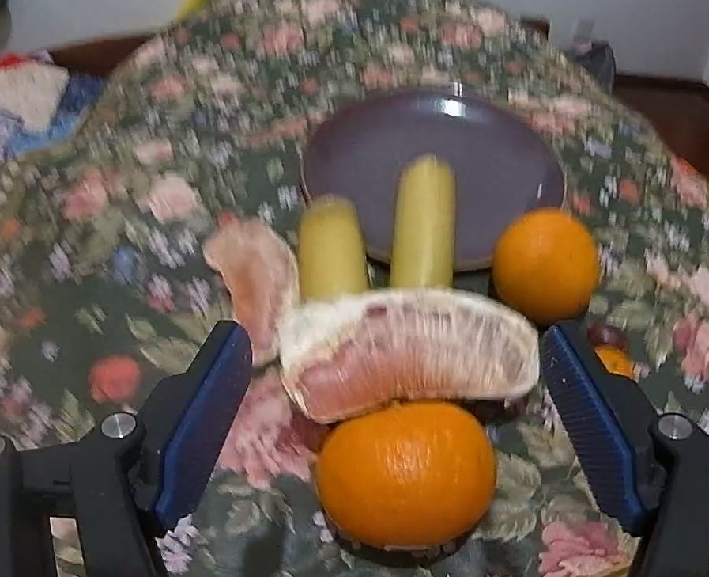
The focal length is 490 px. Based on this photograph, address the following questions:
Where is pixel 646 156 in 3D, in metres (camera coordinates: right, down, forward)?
(0.278, -0.117, 0.392)

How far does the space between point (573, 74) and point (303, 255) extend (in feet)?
1.789

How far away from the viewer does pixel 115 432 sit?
2.91 inches

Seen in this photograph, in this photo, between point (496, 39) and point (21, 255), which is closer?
point (21, 255)

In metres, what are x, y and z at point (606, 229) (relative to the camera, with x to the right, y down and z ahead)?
(0.180, -0.038, 0.314)

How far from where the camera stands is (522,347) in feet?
0.686

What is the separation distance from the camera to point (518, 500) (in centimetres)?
19.1

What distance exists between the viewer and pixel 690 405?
8.39 inches

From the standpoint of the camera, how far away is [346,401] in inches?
7.62

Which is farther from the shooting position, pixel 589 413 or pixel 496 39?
pixel 496 39

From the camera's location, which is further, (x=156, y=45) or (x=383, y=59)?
(x=156, y=45)

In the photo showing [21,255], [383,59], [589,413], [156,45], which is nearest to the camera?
[589,413]

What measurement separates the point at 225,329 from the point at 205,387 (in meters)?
0.018

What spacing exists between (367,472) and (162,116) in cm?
45.7

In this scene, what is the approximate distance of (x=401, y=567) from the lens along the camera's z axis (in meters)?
0.173

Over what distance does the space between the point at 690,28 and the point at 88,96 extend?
7.640 ft

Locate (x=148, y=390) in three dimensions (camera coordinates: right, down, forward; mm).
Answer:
(-99, 52, 218)

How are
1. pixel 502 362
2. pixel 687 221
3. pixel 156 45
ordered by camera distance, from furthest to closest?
1. pixel 156 45
2. pixel 687 221
3. pixel 502 362

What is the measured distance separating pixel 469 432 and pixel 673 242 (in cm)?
27.5

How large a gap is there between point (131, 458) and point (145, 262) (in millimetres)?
229

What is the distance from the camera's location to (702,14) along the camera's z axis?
4.974 feet

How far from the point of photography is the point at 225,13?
2.005 feet

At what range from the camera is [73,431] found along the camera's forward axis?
20.2 cm
